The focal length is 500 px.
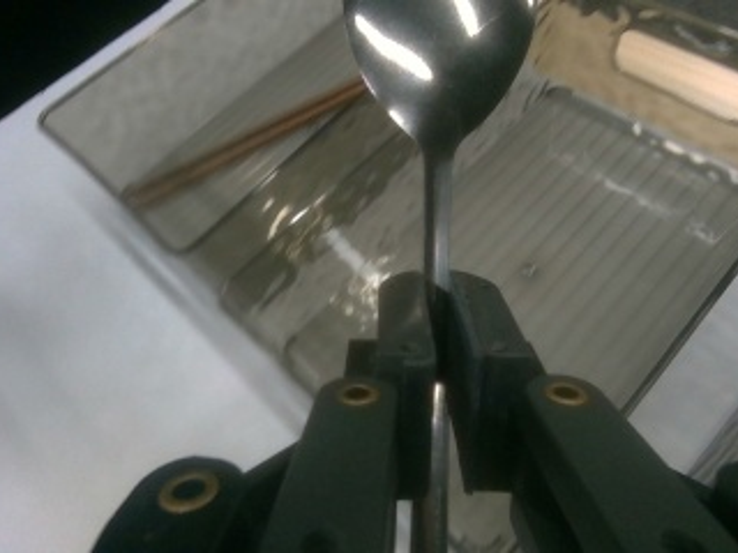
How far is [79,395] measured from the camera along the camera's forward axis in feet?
0.971

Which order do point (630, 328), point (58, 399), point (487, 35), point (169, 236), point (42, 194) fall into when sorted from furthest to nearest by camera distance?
point (42, 194), point (169, 236), point (58, 399), point (630, 328), point (487, 35)

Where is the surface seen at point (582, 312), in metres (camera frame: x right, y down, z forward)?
(0.114, 0.019, 0.262)

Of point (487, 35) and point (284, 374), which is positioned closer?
point (487, 35)

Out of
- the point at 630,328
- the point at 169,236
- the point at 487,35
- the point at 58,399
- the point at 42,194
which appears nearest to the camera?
the point at 487,35

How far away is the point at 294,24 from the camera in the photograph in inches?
15.42

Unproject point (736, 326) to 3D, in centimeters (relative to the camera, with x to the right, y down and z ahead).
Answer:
(18.6, 2.5, 24.4)

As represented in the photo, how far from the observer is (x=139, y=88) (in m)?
0.332

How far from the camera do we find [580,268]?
0.897 ft

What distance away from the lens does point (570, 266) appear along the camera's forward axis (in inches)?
10.82

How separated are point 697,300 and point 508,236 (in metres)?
0.103

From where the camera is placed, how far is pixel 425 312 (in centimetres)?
8.4

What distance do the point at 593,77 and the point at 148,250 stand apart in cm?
30.9

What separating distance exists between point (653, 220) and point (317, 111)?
231 mm

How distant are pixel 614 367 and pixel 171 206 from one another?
292 mm

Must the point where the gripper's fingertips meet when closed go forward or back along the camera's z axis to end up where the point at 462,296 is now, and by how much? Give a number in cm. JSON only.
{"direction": "back", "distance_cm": 2.5}

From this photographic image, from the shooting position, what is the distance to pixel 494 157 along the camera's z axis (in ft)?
1.042

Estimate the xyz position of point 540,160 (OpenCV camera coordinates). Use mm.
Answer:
(108, -73, 311)

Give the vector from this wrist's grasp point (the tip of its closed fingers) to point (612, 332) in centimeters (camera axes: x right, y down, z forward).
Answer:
(11.3, 2.3, 14.2)

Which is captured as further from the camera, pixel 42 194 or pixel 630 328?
pixel 42 194

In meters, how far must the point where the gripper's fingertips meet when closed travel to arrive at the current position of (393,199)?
0.211

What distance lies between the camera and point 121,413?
28.6cm

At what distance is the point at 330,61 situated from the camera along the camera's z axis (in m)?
0.389

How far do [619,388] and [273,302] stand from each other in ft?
0.631

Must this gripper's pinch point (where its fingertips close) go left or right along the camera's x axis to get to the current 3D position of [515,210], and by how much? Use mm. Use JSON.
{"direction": "right", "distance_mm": 75}

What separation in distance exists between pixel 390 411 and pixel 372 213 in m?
0.257

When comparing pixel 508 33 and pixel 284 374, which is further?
pixel 284 374
